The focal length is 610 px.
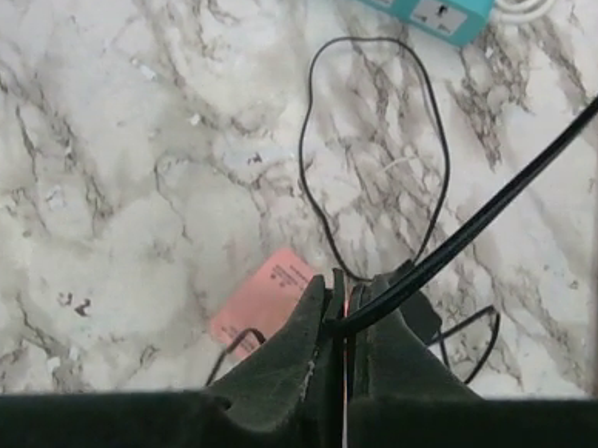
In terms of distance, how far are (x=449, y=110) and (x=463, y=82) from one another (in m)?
0.026

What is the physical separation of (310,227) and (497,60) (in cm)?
19.4

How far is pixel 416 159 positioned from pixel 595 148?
0.491 feet

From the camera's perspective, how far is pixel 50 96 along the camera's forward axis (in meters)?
0.389

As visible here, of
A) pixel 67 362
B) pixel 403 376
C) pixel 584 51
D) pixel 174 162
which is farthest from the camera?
pixel 584 51

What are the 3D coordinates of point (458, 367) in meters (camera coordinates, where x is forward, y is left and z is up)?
(0.398, -0.107, -0.097)

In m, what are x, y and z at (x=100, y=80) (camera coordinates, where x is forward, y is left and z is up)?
(0.395, 0.123, 0.090)

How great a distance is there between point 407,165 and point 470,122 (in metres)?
0.061

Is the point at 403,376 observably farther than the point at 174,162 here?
No

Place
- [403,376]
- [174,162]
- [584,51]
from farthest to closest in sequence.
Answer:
1. [584,51]
2. [174,162]
3. [403,376]

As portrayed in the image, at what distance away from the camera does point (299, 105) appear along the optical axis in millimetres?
412

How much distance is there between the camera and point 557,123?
440 mm

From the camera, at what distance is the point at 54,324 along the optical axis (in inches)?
14.50

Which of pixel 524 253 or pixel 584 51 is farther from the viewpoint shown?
pixel 584 51

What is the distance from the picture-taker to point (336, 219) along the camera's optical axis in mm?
403

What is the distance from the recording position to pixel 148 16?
407 mm

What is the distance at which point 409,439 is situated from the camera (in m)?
0.032

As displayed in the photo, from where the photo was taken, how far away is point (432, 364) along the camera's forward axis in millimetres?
88

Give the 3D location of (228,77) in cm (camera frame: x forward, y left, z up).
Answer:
(40.8, 4.5, 9.7)

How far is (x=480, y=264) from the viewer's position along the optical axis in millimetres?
413

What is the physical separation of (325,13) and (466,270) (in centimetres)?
20.7

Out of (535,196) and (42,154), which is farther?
(535,196)

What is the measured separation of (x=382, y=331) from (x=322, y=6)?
0.367 metres
